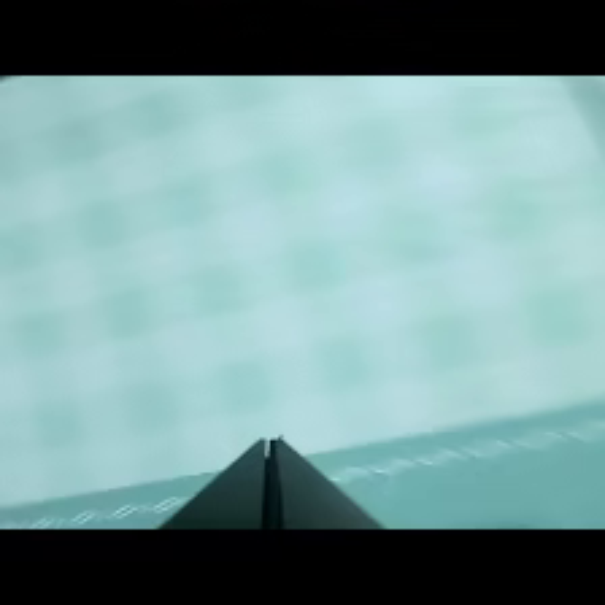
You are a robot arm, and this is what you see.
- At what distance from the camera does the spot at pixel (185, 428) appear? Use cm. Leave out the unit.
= 49.0
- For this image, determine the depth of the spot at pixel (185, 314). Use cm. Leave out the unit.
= 49.9
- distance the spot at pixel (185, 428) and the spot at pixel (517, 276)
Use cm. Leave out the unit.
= 27.8
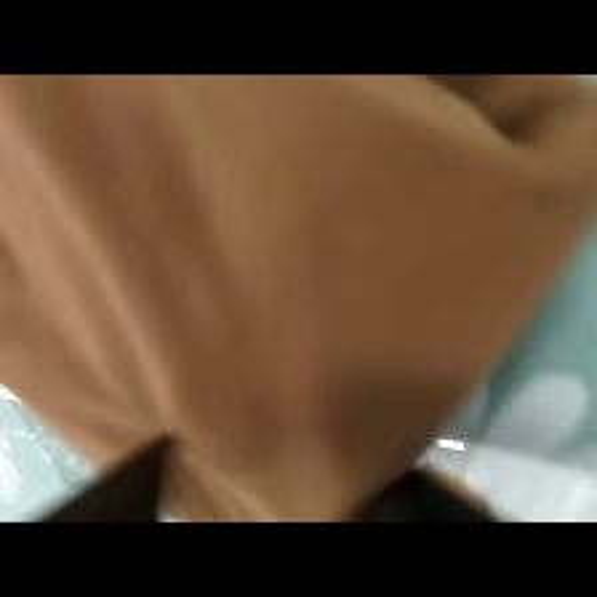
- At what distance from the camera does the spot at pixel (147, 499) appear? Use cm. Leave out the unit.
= 16.0
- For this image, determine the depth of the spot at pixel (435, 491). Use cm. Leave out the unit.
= 14.6
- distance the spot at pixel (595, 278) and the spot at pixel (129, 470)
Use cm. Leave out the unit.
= 11.7
